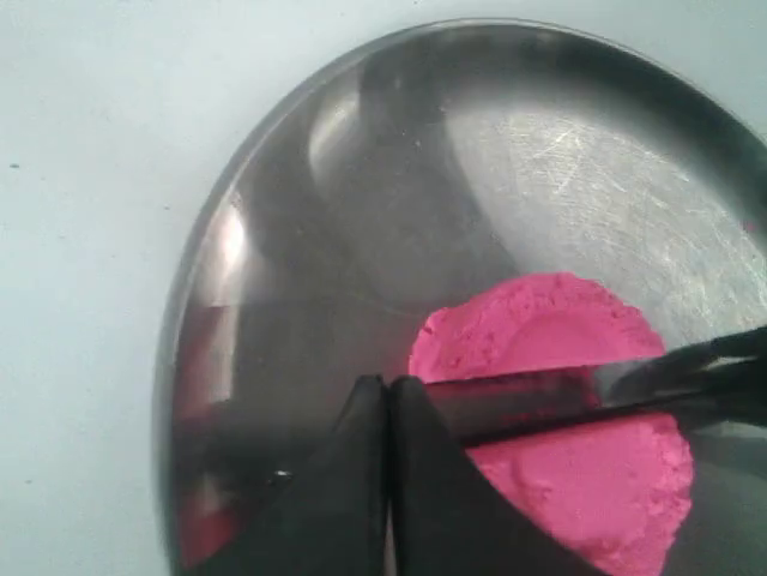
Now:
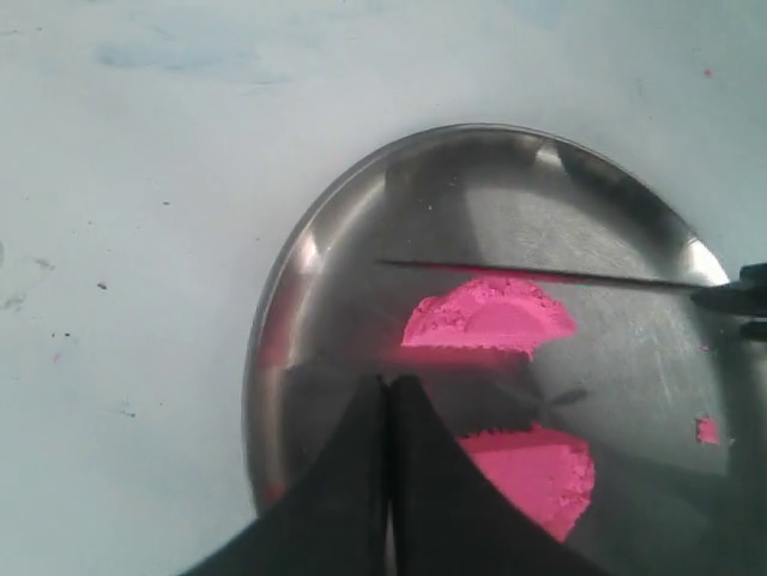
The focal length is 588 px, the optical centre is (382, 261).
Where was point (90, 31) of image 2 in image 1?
out of view
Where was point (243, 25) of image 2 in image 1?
out of view
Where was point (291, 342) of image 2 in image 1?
[224, 363]
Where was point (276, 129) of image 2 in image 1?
[187, 42]
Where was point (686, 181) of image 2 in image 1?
[756, 93]
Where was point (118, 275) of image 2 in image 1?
out of view
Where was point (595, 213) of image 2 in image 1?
[650, 139]
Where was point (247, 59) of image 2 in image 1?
out of view
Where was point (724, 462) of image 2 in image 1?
out of view
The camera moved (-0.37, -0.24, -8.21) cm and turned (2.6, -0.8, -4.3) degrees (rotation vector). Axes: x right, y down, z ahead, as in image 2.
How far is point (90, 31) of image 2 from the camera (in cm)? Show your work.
Match in image 1: out of view, so can't triangulate
Depth by eye ≈ 25.5 cm
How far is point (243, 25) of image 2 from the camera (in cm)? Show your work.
Match in image 1: out of view, so can't triangulate
Depth by eye ≈ 28.6 cm
